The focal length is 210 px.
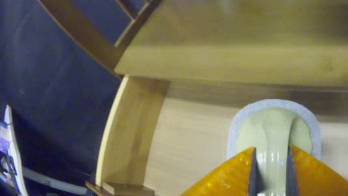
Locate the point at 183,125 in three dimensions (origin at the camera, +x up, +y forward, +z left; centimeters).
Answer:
(-5.2, 35.8, -1.4)

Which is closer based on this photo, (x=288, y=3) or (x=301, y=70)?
(x=301, y=70)

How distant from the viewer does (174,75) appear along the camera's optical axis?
0.824 feet

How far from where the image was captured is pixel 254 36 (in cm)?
21.1

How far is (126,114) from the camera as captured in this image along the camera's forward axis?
335mm

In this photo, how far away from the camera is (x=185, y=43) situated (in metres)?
0.27

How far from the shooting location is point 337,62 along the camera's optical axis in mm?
144

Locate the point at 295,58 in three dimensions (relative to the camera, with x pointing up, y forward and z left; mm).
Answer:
(42, 171, -114)

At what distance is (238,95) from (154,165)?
207 mm

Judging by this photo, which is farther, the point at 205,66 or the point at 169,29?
the point at 169,29

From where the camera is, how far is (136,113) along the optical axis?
1.148 ft

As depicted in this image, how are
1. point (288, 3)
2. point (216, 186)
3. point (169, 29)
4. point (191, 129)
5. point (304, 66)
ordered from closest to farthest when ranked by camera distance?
1. point (216, 186)
2. point (304, 66)
3. point (288, 3)
4. point (169, 29)
5. point (191, 129)

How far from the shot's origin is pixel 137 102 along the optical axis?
35.0 cm

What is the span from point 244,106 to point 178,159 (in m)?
0.15

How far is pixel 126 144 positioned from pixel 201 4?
27.8cm

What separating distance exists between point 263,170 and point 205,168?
20.1cm

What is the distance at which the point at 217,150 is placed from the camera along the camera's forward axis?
11.99 inches

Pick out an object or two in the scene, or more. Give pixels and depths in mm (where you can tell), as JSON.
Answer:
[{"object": "round white-edged saucer", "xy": [305, 118]}, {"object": "table", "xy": [305, 23], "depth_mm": 181}]
